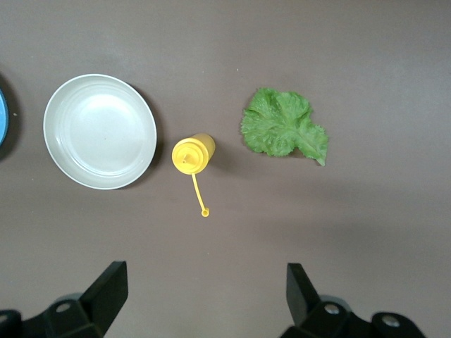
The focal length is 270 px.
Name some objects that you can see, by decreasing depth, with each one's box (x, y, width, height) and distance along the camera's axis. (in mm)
white plate: [43, 74, 113, 115]; 487 mm
blue plate: [0, 90, 8, 55]; 466 mm
green lettuce leaf: [241, 88, 87, 77]; 464 mm
yellow squeeze bottle: [172, 133, 44, 84]; 339 mm

